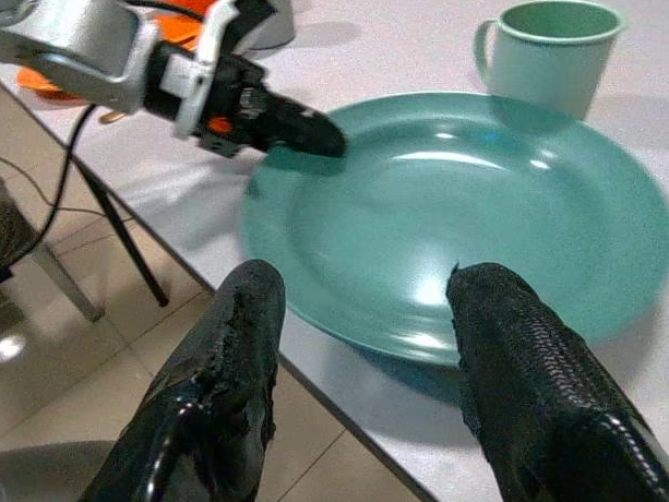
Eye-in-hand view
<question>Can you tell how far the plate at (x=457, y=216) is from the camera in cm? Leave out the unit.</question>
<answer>27.3</answer>
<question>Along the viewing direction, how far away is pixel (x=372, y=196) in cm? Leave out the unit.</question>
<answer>29.0</answer>
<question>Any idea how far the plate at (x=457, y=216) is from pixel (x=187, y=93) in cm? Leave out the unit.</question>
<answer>17.7</answer>
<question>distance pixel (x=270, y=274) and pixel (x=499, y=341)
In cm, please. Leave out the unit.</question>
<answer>4.8</answer>
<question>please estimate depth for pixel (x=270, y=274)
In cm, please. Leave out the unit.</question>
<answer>9.5</answer>
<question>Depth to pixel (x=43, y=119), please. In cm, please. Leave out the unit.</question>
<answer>45.0</answer>
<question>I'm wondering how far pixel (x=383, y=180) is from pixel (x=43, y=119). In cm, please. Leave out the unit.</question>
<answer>37.1</answer>
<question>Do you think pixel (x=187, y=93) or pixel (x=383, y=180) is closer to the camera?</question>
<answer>pixel (x=187, y=93)</answer>
